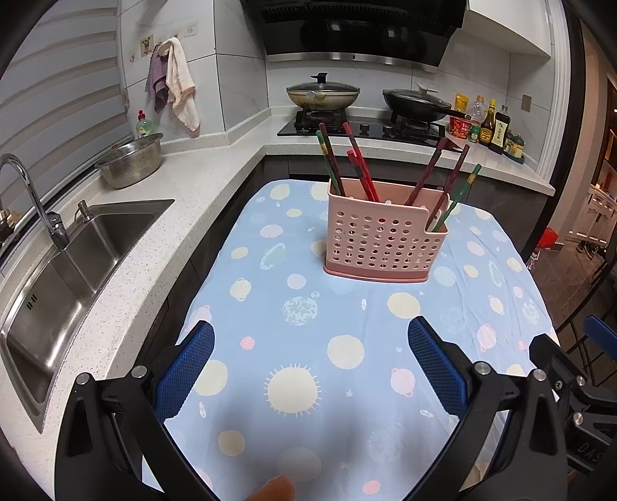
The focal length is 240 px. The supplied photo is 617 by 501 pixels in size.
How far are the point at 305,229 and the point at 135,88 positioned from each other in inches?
36.07

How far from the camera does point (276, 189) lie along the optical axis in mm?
586

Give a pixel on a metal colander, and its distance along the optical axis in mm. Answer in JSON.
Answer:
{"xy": [131, 160], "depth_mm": 540}

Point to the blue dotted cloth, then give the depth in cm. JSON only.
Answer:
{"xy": [309, 328], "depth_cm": 31.5}

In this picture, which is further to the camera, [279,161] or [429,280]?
[279,161]

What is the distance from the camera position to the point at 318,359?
28.1cm

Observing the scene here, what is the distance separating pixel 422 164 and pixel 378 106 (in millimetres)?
599

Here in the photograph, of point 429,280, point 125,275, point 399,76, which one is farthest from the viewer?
point 399,76

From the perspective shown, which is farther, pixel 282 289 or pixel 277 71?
pixel 277 71

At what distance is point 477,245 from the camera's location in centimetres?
43.7

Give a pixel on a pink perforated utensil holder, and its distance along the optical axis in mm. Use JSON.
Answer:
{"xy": [382, 239], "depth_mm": 322}

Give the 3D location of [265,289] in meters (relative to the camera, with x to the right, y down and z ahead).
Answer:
(-0.067, 0.061, 0.361)

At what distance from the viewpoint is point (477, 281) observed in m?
0.362

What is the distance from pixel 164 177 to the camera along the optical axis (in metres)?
0.591

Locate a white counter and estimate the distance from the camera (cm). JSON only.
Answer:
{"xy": [177, 223], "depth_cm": 40.6}

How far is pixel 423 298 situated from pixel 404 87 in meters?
1.189

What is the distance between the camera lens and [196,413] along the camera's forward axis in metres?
0.217

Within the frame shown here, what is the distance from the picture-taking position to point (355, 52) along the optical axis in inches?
33.15

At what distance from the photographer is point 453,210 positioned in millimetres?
523

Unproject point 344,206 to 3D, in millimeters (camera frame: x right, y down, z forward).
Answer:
(46, -57, 301)

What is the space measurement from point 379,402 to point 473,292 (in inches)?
10.23

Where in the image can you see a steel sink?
(77, 262)
